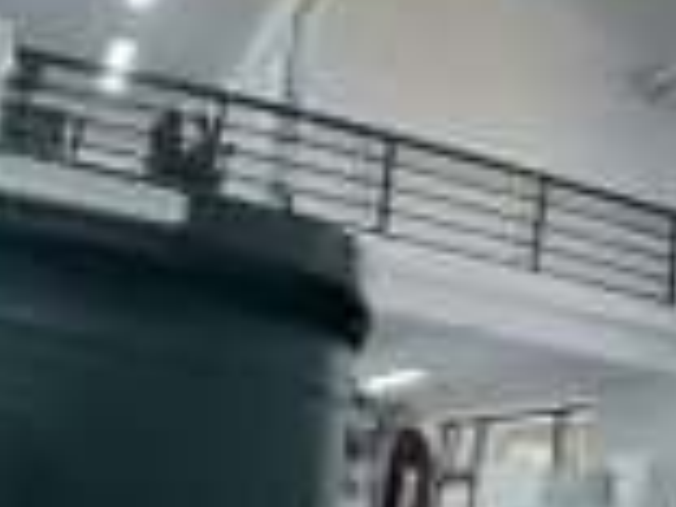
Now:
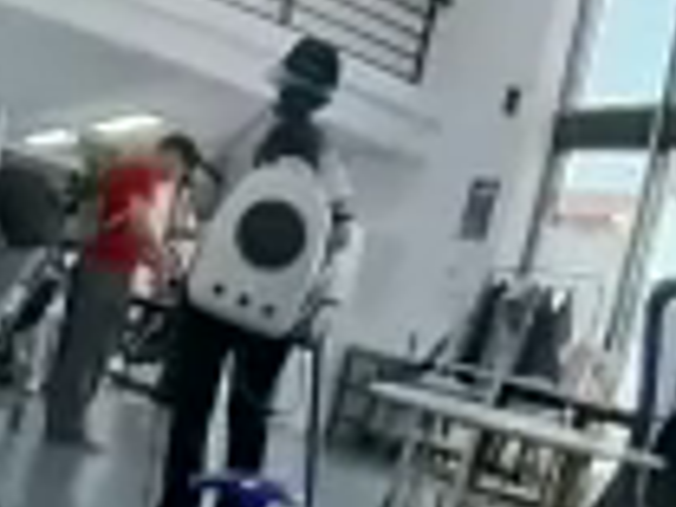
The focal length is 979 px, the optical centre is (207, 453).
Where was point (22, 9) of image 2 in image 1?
hidden
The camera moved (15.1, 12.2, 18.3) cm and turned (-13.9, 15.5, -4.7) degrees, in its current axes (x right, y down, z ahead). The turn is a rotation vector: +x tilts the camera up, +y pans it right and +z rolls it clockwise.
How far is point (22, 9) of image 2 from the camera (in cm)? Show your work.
In image 1: hidden, so can't triangulate
Estimated depth: about 530.7 cm
